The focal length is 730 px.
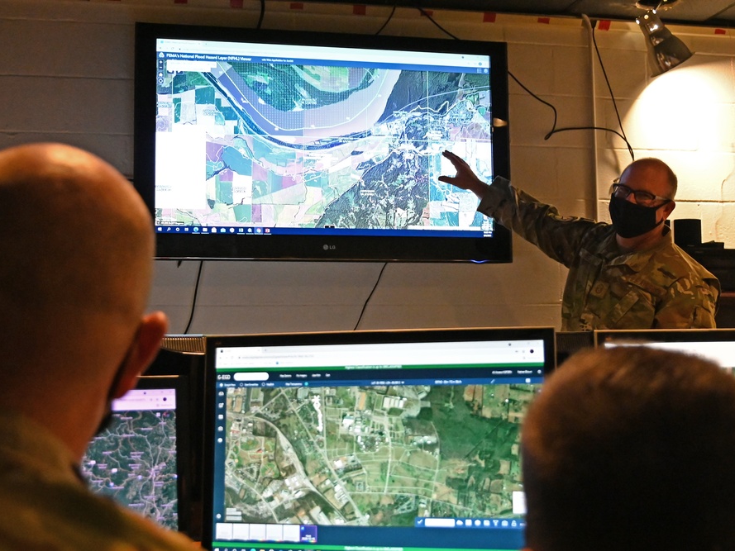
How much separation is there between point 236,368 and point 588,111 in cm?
269

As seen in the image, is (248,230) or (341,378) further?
(248,230)

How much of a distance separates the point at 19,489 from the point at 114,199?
31cm

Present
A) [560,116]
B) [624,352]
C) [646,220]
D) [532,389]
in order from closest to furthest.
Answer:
1. [624,352]
2. [532,389]
3. [646,220]
4. [560,116]

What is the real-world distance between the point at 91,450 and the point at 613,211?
7.41 feet

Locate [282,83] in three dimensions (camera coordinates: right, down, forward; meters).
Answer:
(-0.34, -0.76, 2.88)

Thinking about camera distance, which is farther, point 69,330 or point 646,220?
point 646,220

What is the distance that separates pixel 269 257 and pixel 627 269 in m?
1.37

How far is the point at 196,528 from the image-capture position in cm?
115

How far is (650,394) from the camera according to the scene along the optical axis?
0.53m

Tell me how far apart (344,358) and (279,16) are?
2374 mm

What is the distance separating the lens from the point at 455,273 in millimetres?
3188

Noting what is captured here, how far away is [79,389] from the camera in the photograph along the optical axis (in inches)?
24.3

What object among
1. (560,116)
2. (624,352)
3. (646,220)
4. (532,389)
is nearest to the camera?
(624,352)

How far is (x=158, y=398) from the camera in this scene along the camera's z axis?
3.79 feet

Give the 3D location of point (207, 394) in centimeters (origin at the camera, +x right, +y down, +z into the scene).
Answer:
(-24, 18, 111)

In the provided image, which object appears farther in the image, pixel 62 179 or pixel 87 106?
pixel 87 106

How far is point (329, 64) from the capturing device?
9.59 feet

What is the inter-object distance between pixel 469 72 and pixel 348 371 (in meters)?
2.21

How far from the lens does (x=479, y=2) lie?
3237 millimetres

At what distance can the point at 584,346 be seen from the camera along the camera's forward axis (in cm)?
116

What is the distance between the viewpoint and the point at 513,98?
326 centimetres

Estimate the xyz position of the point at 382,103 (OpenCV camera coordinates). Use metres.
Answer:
(0.06, -0.70, 2.96)
